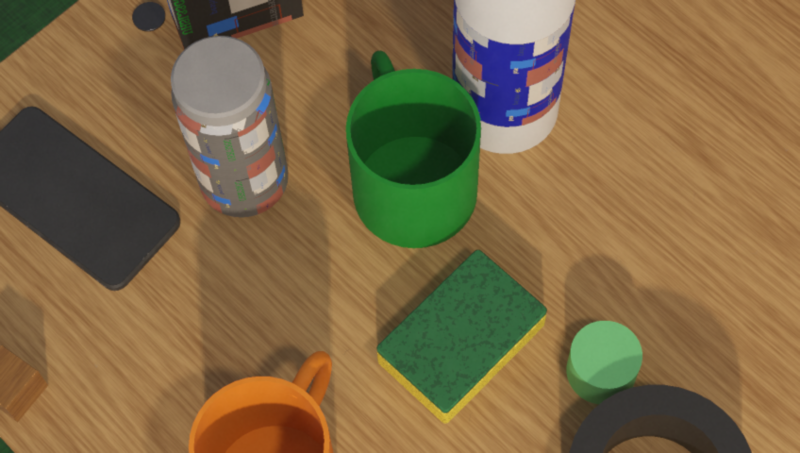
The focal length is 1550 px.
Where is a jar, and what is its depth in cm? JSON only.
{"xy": [230, 125], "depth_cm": 95.5}
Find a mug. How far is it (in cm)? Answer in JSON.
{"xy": [413, 149], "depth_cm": 108.9}
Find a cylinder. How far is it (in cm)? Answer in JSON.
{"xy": [603, 360], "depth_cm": 99.2}
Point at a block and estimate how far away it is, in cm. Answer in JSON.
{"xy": [18, 384], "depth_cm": 99.6}
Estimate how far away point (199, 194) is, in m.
1.083
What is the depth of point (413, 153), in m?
1.088
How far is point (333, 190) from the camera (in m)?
1.082
